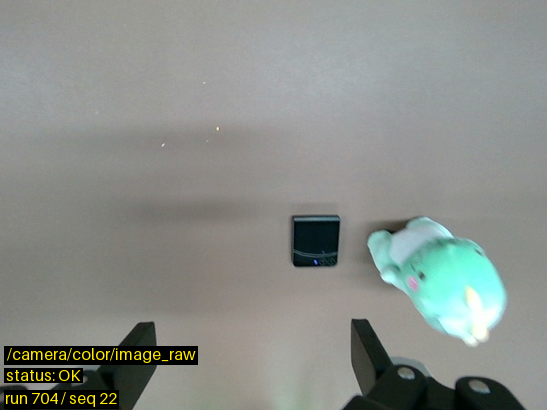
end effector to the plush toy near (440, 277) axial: 7 inches.
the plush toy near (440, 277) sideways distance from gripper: 7 inches to the right.
